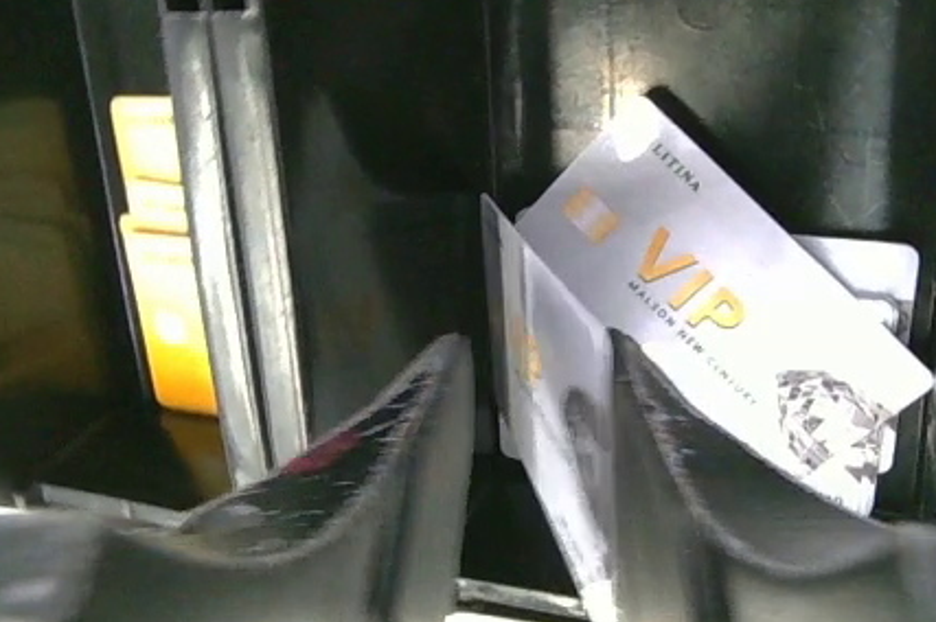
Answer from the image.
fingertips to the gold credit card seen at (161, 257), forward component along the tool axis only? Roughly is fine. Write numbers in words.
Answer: sixty-eight millimetres
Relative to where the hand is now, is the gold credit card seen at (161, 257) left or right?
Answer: left
